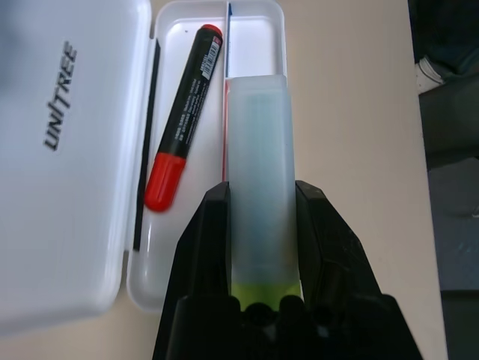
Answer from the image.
Please tell me whether the red marker or the translucent stick is farther from the camera.
[a] the translucent stick
[b] the red marker
Answer: b
